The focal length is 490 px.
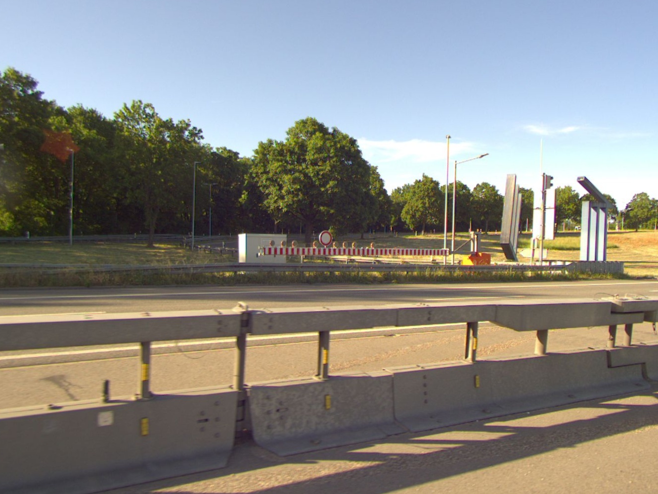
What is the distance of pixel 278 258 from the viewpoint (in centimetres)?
2205

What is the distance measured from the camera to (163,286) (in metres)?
13.7

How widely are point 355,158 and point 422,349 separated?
43623mm

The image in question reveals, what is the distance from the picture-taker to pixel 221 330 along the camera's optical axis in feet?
10.4

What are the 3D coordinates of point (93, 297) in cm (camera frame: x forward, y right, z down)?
(1031, -508, 105)

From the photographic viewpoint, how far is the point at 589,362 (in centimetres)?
529

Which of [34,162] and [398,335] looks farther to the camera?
[34,162]

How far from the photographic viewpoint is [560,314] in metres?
4.95

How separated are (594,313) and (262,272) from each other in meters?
13.4

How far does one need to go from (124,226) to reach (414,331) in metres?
76.9

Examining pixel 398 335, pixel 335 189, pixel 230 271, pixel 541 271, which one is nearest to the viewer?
pixel 398 335

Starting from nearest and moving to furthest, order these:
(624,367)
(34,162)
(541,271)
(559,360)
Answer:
(559,360) < (624,367) < (541,271) < (34,162)

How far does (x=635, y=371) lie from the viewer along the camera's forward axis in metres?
5.65

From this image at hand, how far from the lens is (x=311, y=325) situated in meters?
3.58

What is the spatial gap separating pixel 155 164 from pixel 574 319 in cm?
4735

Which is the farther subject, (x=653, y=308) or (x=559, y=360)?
(x=653, y=308)

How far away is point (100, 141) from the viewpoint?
195 ft

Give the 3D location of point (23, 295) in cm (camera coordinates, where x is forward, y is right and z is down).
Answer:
(1063, -682, 103)

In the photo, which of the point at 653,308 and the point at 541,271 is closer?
the point at 653,308

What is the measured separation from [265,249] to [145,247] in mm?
29552

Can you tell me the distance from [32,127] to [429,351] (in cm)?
5041

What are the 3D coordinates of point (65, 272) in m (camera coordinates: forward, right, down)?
(14.04, -7.75, 0.72)

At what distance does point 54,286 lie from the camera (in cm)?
1328
